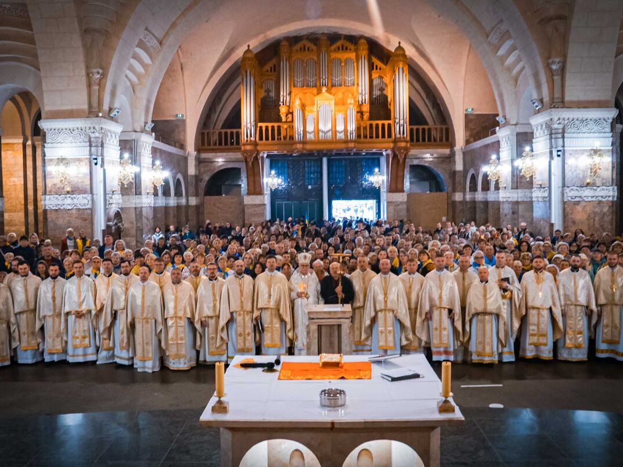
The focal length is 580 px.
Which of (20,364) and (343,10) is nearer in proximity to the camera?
(20,364)

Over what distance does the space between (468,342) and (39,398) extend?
5962mm

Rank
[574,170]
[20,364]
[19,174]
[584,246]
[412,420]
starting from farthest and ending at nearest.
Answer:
[19,174] → [574,170] → [584,246] → [20,364] → [412,420]

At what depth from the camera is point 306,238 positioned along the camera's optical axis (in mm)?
16016

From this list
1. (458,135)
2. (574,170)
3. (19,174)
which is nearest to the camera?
(574,170)

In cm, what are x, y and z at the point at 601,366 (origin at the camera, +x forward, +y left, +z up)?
(841, -416, -191)

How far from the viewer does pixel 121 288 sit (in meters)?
8.63

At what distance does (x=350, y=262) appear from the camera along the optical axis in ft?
31.7

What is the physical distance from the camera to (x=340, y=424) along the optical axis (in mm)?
3818

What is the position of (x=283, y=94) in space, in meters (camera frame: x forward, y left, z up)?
(25.06, 1.21, 5.98)

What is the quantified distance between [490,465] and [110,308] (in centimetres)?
578

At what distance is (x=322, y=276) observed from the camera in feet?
30.7

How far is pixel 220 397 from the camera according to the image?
4.05 m

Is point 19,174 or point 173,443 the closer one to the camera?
point 173,443

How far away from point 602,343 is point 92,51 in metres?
13.3

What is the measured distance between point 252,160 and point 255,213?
2.45m

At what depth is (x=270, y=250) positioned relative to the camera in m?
12.7

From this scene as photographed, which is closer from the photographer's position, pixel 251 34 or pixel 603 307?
pixel 603 307

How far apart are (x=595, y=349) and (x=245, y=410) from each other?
6.80 m

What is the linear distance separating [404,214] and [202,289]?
741 inches

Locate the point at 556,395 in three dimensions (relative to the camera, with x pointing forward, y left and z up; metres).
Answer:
(7.09, -2.97, -1.96)

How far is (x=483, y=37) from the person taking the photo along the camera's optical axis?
1839cm

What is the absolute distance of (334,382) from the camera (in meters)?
4.60
